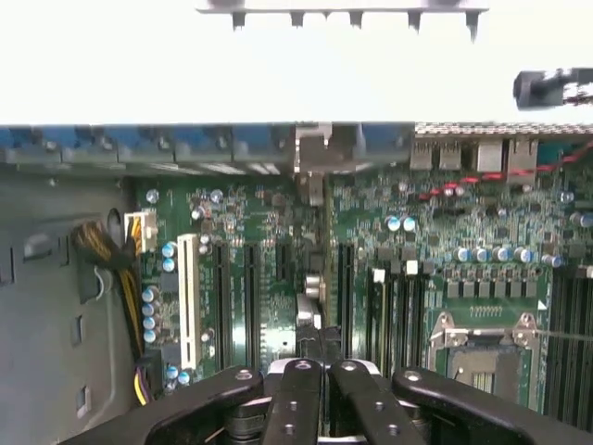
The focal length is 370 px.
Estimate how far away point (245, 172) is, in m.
0.210
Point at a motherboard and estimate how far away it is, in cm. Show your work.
Position in the image: (435, 255)
Edge pixels: (141, 264), (561, 276)
Span in pixels = √((561 − 141)² + (276 − 264)²) = 420 px
Physical span ≈ 28.0 cm
Distance from the camera = focal length × physical span ÷ span in pixels = 370 × 28.0 ÷ 420 = 24.7 cm
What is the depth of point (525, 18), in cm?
24.8
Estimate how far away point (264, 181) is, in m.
0.237
